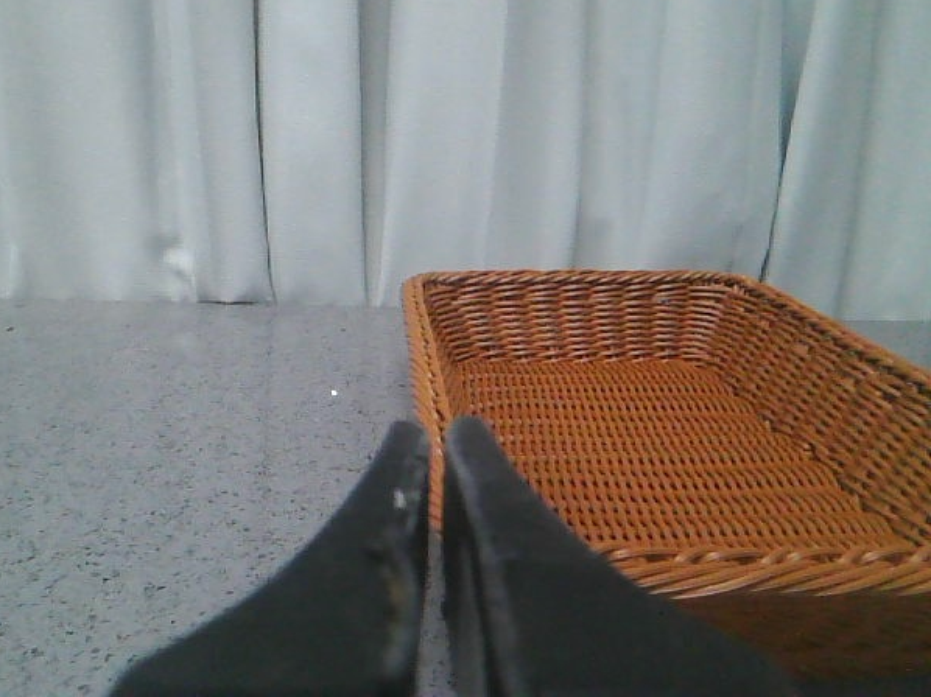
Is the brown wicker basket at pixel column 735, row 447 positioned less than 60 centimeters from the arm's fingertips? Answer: Yes.
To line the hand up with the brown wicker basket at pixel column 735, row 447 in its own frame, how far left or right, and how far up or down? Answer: Right by 15.9 centimeters; down by 14.2 centimeters.
